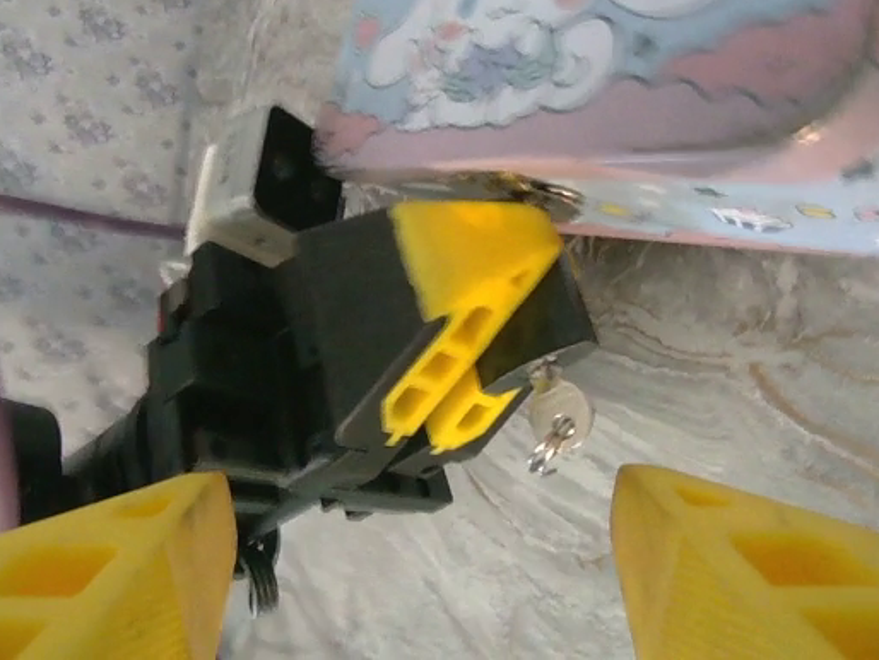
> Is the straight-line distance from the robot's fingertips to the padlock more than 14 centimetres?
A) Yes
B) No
B) No
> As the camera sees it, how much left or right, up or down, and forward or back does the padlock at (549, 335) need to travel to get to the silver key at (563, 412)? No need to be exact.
Right: 0 centimetres / down: 2 centimetres / back: 0 centimetres
